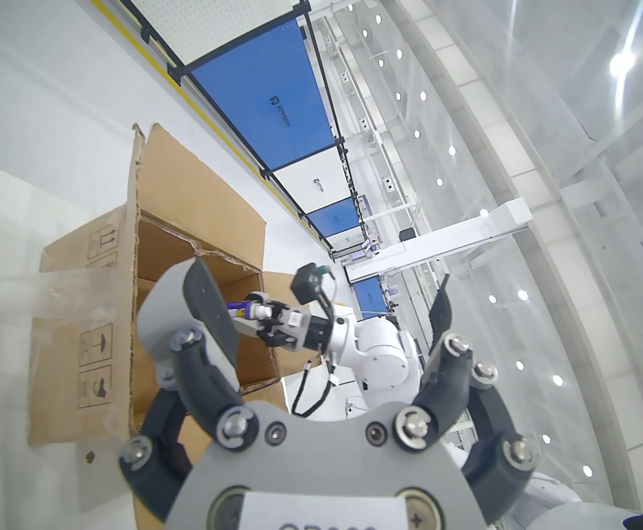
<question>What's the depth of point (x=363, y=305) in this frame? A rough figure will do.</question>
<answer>~673 centimeters.</answer>
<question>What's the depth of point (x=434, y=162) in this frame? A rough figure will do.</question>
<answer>~679 centimeters.</answer>
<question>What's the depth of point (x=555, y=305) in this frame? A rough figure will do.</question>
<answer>~477 centimeters.</answer>
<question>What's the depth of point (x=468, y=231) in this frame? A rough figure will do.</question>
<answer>~542 centimeters.</answer>
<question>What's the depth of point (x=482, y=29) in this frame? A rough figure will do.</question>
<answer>~435 centimeters.</answer>
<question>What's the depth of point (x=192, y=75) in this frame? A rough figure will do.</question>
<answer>~188 centimeters.</answer>
